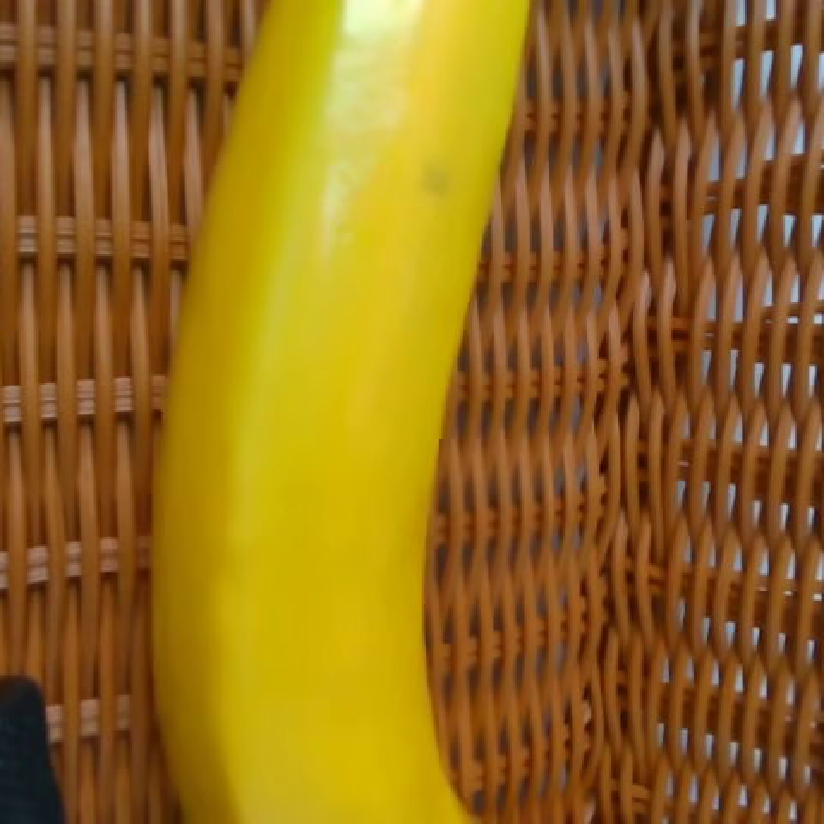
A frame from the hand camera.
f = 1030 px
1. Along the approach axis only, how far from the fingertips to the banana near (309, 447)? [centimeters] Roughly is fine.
2 cm
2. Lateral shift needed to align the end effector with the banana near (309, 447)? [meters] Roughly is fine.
left 0.02 m
